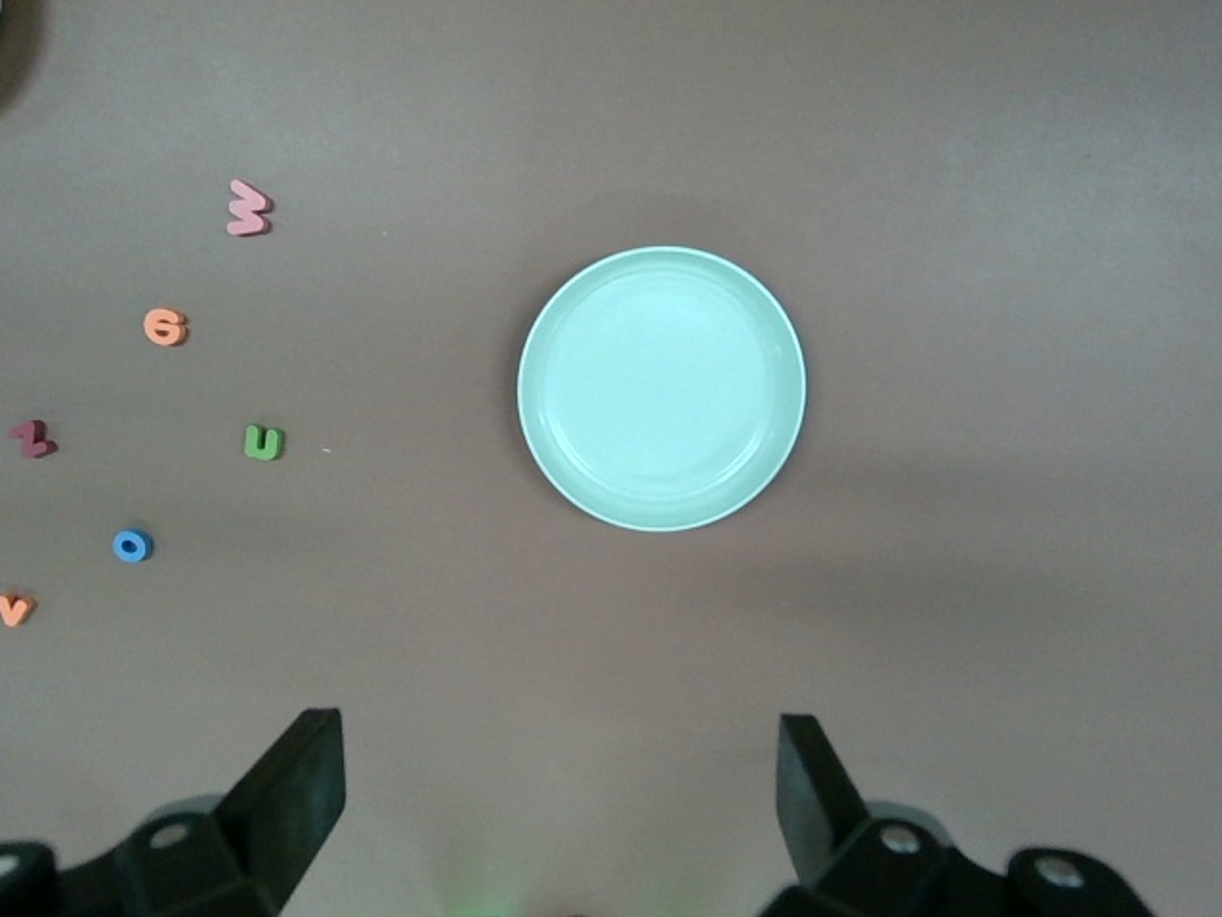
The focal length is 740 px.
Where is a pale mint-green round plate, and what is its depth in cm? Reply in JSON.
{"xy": [659, 373], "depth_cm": 52.7}
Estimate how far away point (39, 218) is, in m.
0.51
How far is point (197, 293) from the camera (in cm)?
51.9
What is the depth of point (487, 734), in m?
0.60
